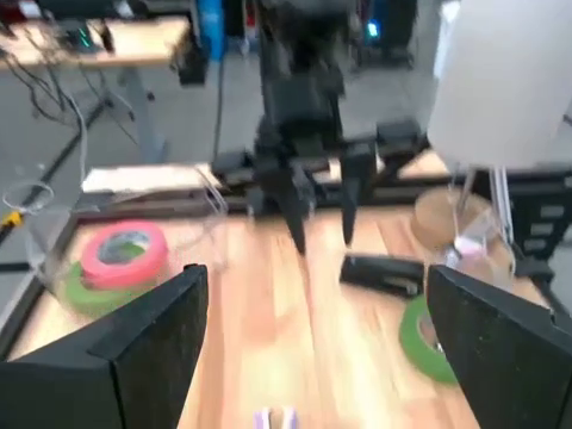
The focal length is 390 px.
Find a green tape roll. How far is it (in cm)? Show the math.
Pixel: (428, 359)
Opposite edges: (407, 307), (436, 380)
Size in the image = sqrt((436 - 407)^2 + (380 - 307)^2) = 79 px
Actual size ≈ 9.1 cm
Depth = focal length * actual size / size in the image = 390 * 9.1 / 79 = 44.9 cm
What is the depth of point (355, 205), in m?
0.329
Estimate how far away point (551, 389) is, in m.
0.064
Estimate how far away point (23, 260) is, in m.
1.814
